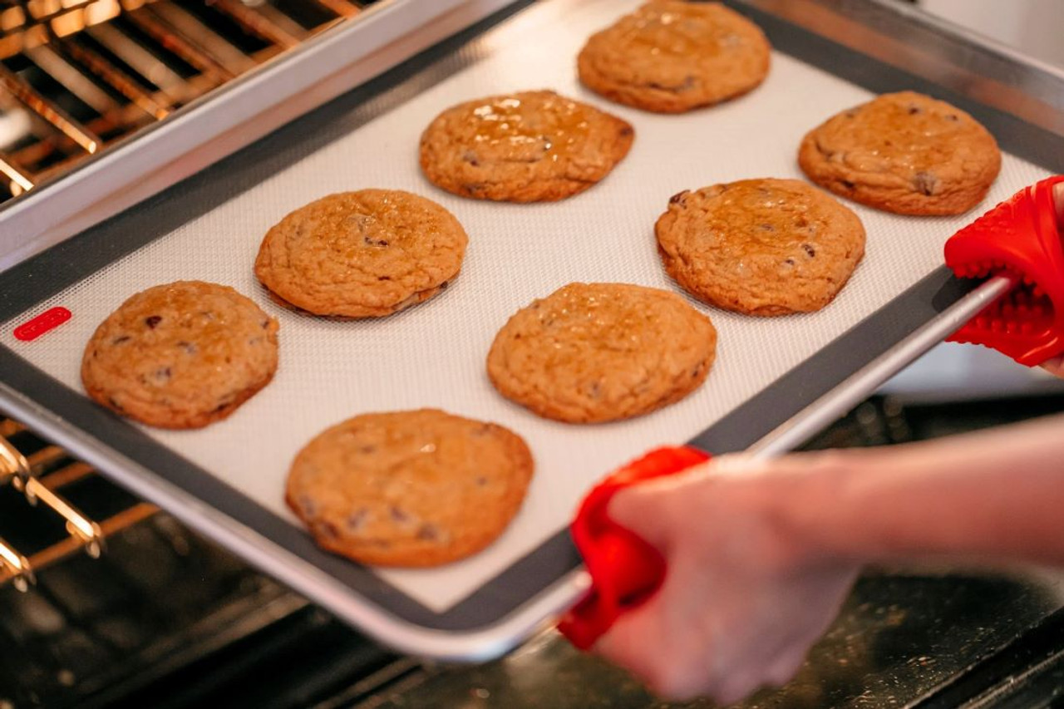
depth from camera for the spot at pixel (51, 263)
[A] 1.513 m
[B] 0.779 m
B
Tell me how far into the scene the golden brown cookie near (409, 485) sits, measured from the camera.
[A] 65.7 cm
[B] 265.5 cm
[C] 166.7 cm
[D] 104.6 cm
A
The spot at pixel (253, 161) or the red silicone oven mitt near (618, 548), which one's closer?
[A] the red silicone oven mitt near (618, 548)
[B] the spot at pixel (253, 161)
A
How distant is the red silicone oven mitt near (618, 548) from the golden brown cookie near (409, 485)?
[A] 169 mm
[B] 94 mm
B
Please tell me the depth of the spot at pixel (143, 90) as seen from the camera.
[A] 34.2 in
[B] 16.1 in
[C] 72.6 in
A
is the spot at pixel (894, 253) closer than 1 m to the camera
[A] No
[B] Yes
B
